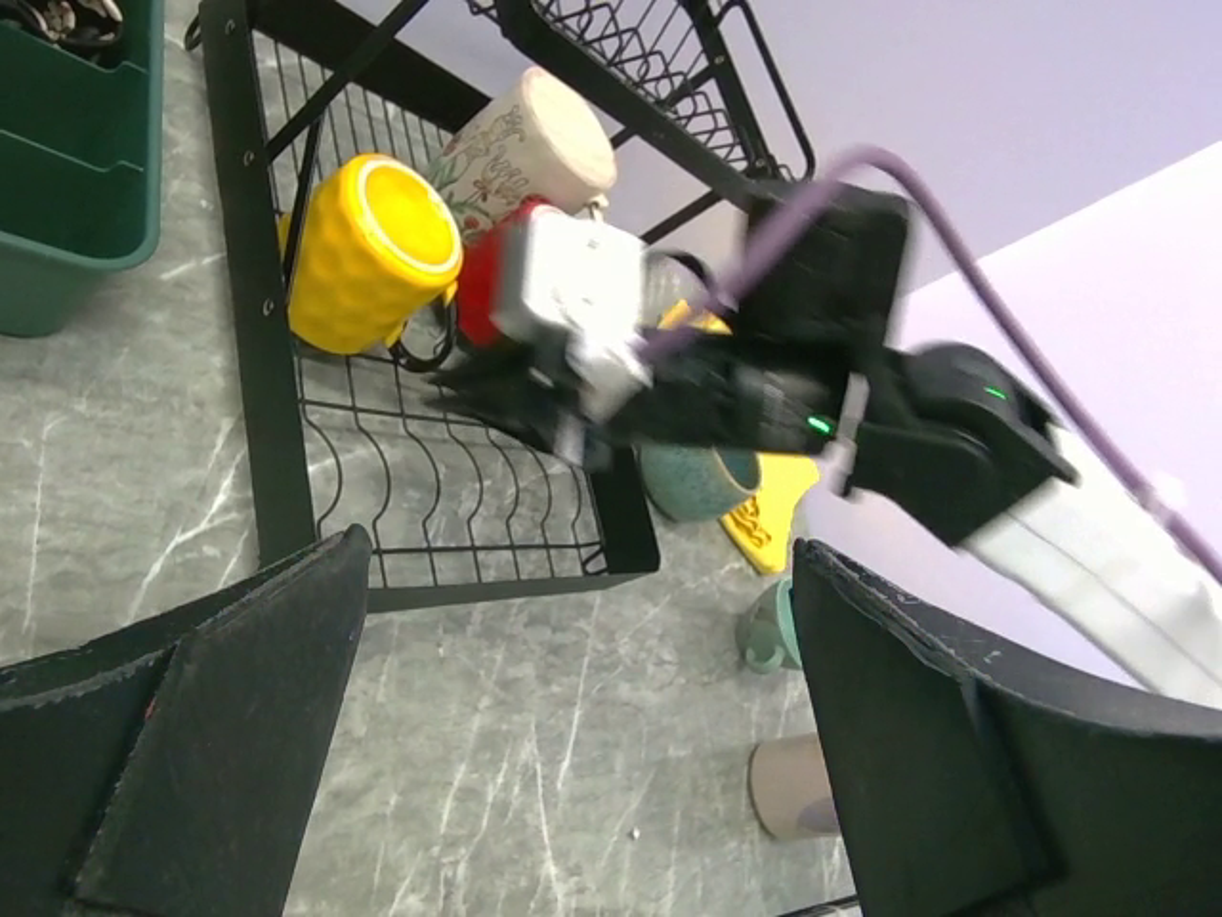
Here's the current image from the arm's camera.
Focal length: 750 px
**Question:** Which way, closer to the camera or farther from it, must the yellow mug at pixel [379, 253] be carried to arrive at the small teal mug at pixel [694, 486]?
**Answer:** farther

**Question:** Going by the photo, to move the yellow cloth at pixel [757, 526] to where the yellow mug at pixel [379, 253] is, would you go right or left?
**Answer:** left

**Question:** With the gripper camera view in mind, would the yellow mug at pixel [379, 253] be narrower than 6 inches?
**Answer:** yes

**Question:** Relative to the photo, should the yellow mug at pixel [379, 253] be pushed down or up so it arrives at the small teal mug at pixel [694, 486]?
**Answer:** down

